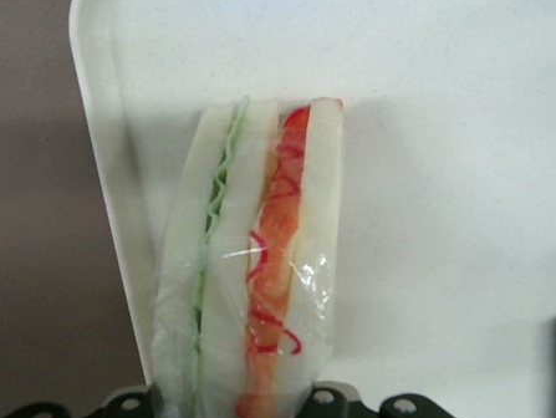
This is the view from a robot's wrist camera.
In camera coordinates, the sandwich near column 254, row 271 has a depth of 5 inches.
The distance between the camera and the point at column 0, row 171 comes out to 8 inches.
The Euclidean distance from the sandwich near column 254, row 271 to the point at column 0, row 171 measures 6 inches.
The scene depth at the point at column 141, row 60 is 7 inches.
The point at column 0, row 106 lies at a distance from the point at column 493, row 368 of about 10 inches.
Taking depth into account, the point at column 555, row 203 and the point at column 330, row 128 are 4 inches apart.
